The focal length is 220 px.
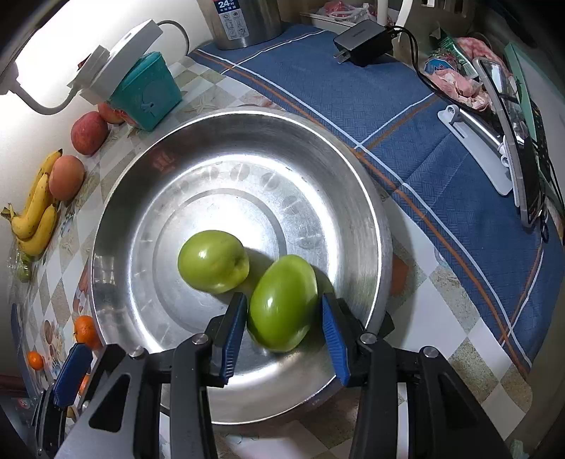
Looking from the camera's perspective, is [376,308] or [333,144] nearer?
[376,308]

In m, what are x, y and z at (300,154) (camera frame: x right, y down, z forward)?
(0.014, -0.063, 0.145)

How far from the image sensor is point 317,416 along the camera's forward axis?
0.367ft

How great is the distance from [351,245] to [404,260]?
0.138 ft

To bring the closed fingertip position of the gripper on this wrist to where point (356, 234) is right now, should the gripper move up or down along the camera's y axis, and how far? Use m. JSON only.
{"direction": "up", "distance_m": 0.042}

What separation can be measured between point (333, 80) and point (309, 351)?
25.9cm

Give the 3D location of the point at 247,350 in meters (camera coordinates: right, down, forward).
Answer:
(-0.023, 0.073, 0.133)

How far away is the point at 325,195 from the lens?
0.143 meters

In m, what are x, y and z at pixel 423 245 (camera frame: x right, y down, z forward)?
(0.101, 0.002, 0.129)

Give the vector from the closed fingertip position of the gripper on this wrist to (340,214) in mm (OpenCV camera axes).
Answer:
(37, -55, 6)

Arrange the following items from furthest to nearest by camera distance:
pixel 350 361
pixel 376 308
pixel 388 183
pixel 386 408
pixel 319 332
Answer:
pixel 388 183, pixel 319 332, pixel 376 308, pixel 350 361, pixel 386 408

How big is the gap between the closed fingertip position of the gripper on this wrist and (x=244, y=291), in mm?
28

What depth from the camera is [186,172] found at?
17.4 centimetres

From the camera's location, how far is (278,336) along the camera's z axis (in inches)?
3.91

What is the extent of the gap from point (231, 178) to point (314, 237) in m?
0.082

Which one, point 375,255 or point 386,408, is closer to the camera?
point 386,408

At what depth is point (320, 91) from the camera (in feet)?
0.599

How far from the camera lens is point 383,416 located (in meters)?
0.040

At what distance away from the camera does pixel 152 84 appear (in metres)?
0.165

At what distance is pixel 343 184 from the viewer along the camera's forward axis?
5.02 inches

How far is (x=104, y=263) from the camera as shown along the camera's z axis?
14.6cm

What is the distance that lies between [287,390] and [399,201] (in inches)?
5.83

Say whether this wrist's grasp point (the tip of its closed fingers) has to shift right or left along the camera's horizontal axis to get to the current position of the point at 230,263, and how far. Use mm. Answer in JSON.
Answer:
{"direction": "left", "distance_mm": 28}

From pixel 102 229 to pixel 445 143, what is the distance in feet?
1.084

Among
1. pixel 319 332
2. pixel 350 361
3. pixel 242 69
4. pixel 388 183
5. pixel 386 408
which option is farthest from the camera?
pixel 242 69

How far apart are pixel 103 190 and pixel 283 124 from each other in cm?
23.6

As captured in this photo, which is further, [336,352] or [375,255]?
[375,255]
